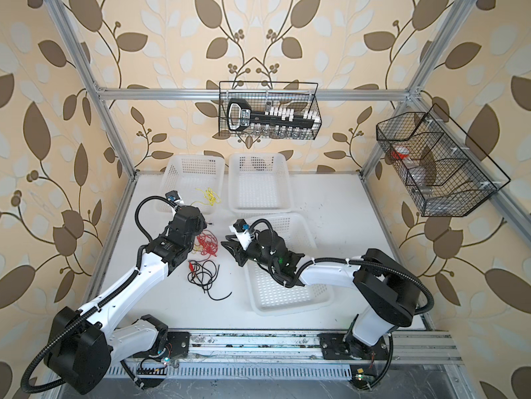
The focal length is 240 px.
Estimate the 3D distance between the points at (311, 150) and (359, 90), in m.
0.31
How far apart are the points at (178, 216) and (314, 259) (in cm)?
34.5
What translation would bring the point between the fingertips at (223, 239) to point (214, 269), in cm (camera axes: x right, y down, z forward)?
-3.6, 11.7, 6.2
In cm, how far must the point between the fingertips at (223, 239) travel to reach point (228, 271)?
15.2
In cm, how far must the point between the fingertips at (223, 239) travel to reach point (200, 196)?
16.6
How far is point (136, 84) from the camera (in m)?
0.93
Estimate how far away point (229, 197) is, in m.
1.00
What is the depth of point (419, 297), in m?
0.47
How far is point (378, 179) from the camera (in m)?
1.16
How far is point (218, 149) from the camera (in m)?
1.15
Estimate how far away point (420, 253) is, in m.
0.89
